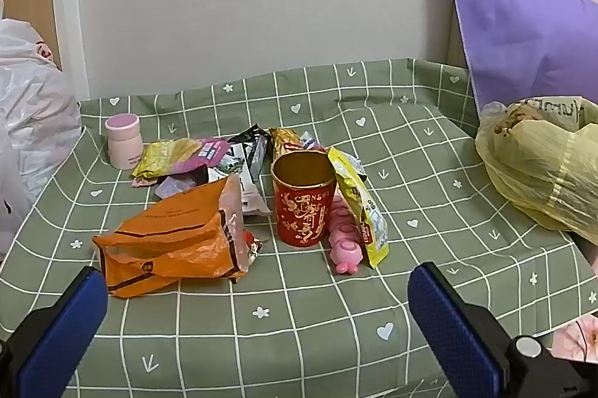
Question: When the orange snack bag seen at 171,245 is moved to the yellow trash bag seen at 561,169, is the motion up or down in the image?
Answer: up

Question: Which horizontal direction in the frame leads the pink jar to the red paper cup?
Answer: right

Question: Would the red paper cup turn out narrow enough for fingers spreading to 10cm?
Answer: yes

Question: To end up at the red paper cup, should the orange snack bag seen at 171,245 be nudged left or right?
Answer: right

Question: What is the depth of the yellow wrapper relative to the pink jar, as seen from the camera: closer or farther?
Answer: closer

